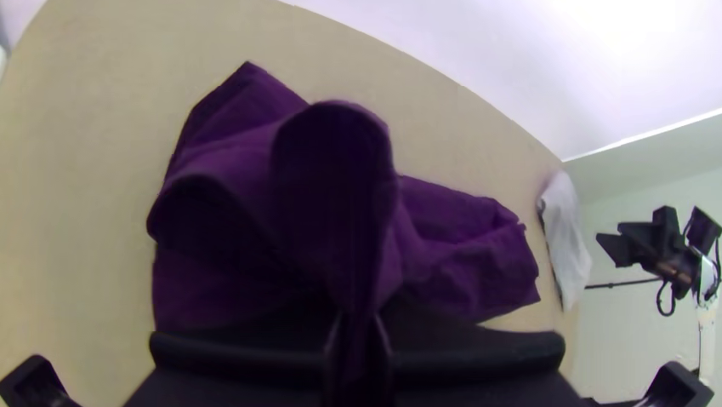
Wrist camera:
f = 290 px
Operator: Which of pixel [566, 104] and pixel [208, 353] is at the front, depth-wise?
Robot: pixel [208, 353]
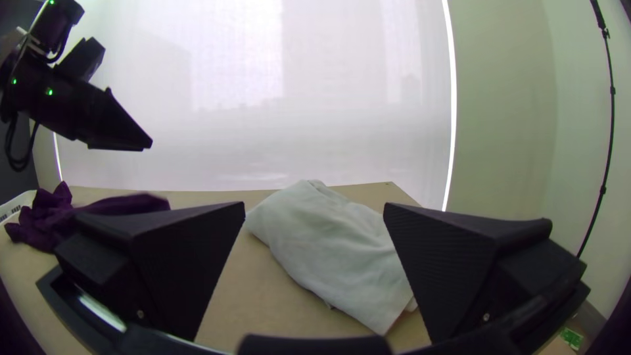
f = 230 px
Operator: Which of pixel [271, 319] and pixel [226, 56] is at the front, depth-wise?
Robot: pixel [271, 319]
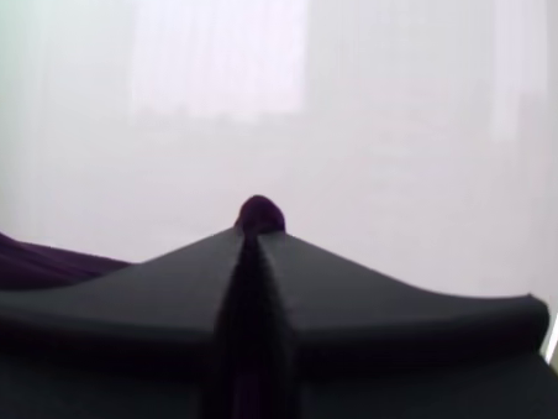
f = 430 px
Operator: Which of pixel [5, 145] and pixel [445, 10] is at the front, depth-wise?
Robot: pixel [445, 10]
